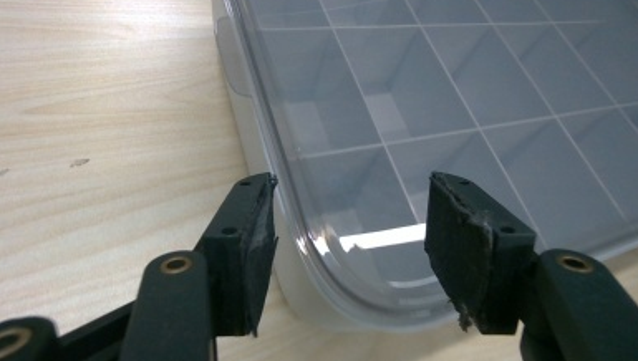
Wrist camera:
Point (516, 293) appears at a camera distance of 2.9 in.
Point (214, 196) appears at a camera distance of 7.9 in.
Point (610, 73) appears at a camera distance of 9.5 in.
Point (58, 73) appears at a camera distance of 8.2 in.
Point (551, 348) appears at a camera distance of 2.5 in.
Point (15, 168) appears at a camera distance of 7.1 in.
